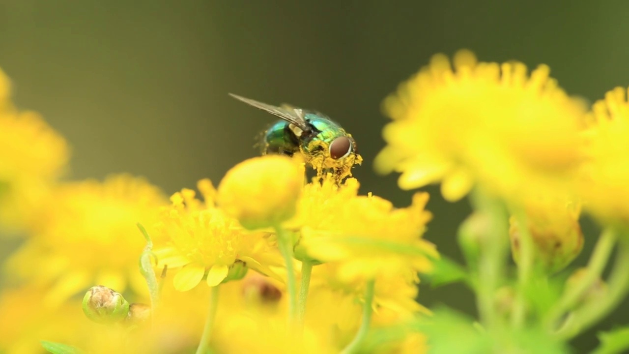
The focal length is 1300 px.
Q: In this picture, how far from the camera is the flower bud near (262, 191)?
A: Around 85mm.
